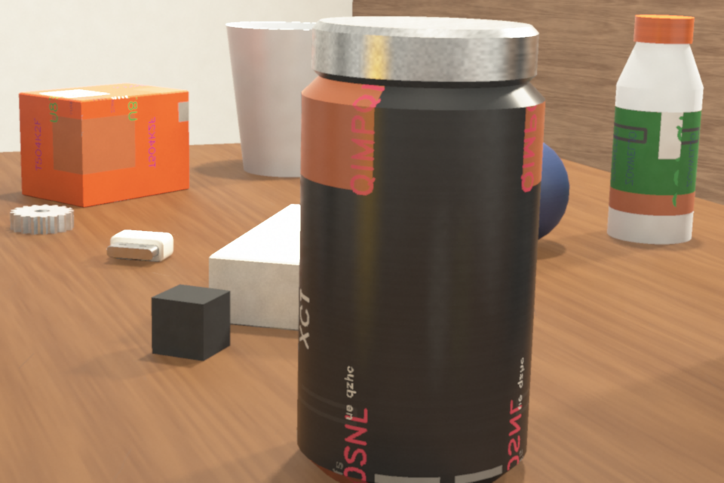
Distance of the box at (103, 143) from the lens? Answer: 750 millimeters
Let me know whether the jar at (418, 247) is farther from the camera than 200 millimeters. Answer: yes
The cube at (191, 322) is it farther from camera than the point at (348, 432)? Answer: yes
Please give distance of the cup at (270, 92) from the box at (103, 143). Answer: 135 millimeters
